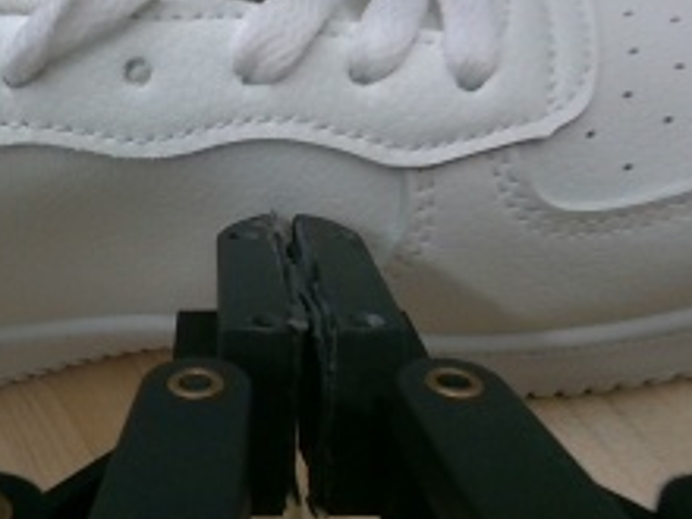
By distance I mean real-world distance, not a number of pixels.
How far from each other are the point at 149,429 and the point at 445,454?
26 mm

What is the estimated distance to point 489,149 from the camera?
0.325 ft

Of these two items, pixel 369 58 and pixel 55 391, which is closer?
pixel 369 58

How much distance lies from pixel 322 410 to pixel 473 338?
0.049 m

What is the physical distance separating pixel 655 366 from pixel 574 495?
9.5 centimetres

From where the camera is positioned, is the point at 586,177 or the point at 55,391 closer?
the point at 586,177

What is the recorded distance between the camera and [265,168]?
0.097 meters

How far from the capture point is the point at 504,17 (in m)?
0.102

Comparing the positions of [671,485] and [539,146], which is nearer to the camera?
[671,485]

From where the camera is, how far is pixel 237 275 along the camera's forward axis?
87 mm

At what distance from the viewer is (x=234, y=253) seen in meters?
0.093

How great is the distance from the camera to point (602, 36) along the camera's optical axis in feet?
0.389

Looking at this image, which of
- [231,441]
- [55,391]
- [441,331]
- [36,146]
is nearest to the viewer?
[231,441]

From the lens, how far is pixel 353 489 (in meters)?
0.081

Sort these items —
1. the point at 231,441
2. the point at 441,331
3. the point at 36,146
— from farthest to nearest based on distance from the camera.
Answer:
the point at 441,331
the point at 36,146
the point at 231,441

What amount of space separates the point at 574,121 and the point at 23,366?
0.407ft

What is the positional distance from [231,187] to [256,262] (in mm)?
14

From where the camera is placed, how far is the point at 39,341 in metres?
0.138

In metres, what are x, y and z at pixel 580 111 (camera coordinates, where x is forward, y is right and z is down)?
(0.103, 0.033, -0.021)

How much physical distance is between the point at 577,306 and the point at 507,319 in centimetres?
2.3

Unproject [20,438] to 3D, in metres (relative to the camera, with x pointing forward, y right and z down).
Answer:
(0.154, -0.078, 0.043)

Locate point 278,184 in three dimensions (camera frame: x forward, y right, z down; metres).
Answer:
(0.099, -0.010, -0.011)

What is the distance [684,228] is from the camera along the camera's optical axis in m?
0.125
